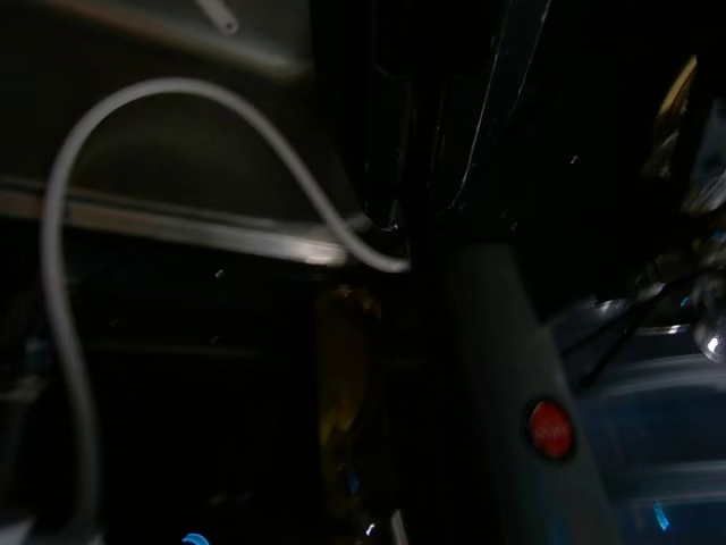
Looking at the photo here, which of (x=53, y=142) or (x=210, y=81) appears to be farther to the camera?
(x=210, y=81)

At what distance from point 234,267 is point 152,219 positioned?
0.081 meters

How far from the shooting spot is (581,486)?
0.319 m

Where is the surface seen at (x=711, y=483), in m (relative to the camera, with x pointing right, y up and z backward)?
(0.323, -0.188, -0.404)

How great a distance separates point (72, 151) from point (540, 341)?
0.389 metres

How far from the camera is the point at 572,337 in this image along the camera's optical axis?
0.407 meters

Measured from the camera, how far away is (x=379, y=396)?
443mm

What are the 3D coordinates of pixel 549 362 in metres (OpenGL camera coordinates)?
(0.153, -0.068, -0.358)

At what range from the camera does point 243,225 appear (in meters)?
0.389

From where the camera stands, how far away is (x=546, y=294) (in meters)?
0.389

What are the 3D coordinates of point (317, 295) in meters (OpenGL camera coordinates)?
(-0.044, -0.019, -0.469)

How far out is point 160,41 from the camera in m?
0.389

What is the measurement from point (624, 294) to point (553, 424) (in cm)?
11.5

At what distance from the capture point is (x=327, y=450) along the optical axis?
0.405 meters

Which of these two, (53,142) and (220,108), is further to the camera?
(220,108)

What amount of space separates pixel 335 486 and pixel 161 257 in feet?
0.823

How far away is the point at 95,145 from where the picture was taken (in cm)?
35.1

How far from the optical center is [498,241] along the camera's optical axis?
1.293 feet

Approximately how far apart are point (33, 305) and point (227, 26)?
28.7 cm

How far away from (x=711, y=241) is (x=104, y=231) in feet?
1.451
